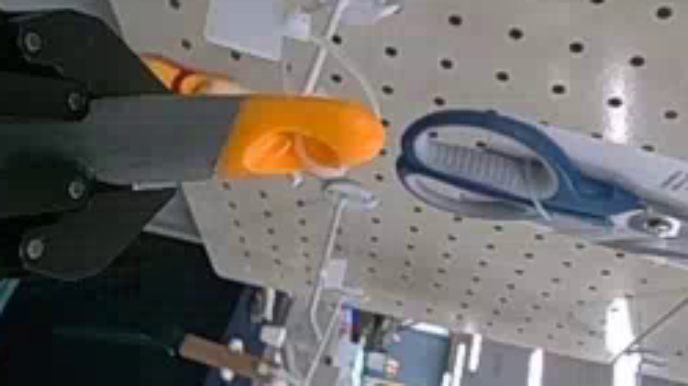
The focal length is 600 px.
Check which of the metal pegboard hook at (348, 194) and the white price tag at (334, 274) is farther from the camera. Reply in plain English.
Looks like the white price tag.
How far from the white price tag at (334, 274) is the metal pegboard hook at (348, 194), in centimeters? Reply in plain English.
Close to 15 cm.
